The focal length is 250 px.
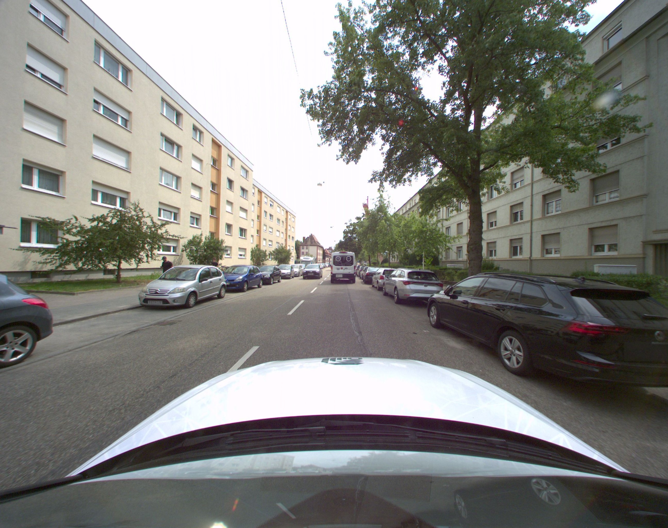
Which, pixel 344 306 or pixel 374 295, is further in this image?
pixel 374 295

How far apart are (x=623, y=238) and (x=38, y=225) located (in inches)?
1211

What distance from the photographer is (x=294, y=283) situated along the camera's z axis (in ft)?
69.9

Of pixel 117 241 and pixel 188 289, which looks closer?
pixel 188 289

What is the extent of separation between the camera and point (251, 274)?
14.7 meters

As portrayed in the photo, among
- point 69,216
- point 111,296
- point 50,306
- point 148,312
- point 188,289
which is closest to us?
point 50,306

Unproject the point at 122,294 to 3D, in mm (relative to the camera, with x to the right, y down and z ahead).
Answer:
(-9643, 1388, 11166)

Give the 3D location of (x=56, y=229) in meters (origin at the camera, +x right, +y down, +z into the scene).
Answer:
(-14.31, -1.66, 12.68)

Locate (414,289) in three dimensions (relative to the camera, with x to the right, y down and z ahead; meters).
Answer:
(2.81, 0.98, 9.23)

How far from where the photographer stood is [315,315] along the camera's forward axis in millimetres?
7330

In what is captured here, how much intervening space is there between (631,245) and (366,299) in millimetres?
14768

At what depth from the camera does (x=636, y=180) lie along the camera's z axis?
13077mm

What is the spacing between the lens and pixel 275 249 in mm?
51347

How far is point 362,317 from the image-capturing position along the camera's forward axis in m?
7.08

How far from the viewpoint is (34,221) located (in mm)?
12452

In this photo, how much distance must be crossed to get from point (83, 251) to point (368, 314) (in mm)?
14219

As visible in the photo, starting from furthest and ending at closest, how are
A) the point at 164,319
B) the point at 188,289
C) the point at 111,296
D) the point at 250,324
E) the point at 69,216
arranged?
the point at 69,216 → the point at 111,296 → the point at 188,289 → the point at 164,319 → the point at 250,324

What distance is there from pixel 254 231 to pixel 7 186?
3366 cm

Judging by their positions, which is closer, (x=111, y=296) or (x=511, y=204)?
(x=111, y=296)

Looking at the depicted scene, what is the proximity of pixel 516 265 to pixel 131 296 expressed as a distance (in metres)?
26.8

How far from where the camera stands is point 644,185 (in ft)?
41.9

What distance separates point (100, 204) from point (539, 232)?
101 ft

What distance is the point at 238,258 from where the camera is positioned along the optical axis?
33.6 meters
